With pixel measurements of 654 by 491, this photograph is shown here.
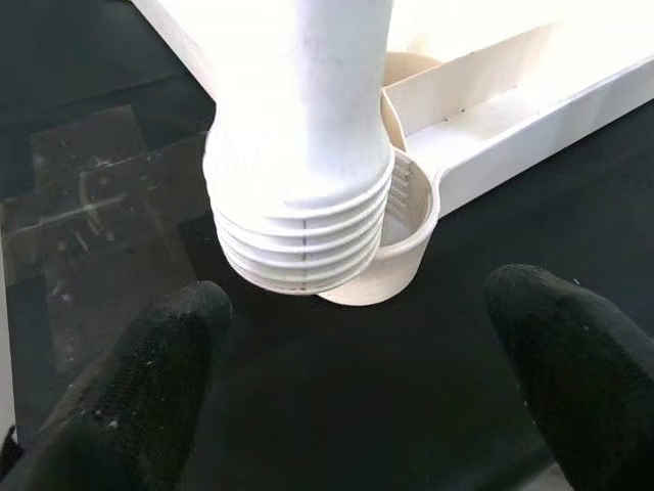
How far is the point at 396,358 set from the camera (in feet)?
0.598

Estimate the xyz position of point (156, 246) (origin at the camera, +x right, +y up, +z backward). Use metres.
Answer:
(-0.091, -0.001, -0.221)

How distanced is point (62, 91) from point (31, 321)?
0.190 m

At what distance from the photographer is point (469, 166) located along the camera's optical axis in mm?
193

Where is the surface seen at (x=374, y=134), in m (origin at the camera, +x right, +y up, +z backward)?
(0.011, 0.025, -0.096)

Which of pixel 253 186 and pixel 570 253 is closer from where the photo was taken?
pixel 253 186

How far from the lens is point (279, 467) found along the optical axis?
0.512ft

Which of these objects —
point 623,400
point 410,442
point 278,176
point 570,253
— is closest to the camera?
point 623,400

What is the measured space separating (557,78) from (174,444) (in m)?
0.359

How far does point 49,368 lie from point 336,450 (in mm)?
132

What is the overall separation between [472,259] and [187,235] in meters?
0.151

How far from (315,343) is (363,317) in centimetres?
2.5

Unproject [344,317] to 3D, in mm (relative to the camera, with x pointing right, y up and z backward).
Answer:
(8, -34, -193)

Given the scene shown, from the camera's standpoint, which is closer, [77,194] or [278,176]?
[278,176]

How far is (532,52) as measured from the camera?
30.3 cm

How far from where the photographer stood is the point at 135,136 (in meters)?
0.272

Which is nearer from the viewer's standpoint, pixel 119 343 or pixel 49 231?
pixel 119 343

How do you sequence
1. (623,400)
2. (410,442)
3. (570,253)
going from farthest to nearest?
(570,253) → (410,442) → (623,400)

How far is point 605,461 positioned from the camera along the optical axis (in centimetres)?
6.4

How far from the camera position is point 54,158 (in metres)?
0.262

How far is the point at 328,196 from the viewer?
9.3 centimetres

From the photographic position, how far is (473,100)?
11.51 inches

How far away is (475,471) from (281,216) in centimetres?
13.0
